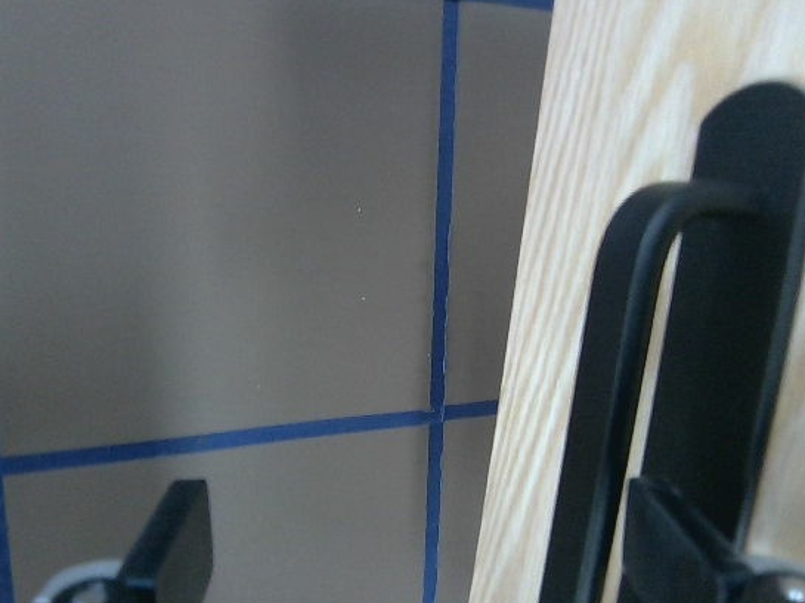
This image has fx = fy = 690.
gripper translation to the handle at (x=606, y=417): 37 millimetres to the right, 24 millimetres up and 16 millimetres back
